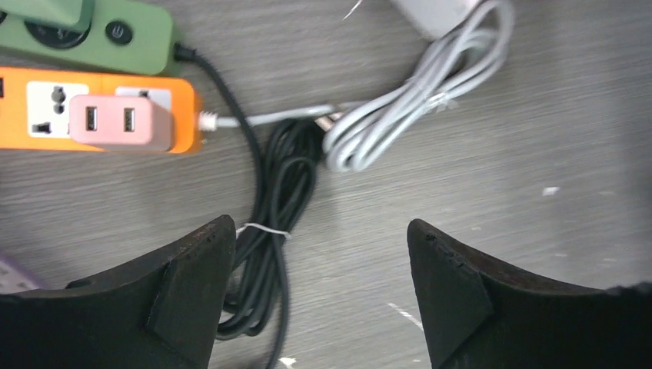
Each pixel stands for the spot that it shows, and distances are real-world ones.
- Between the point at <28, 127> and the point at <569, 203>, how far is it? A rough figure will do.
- 43 cm
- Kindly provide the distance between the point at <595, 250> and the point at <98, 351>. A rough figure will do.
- 40 cm
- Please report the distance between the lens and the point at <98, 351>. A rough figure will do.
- 6 cm
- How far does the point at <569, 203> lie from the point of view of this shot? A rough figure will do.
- 31 cm
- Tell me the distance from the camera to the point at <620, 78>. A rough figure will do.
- 31 cm
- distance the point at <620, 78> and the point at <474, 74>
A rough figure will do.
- 17 cm
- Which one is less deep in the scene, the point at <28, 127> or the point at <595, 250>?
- The point at <28, 127>
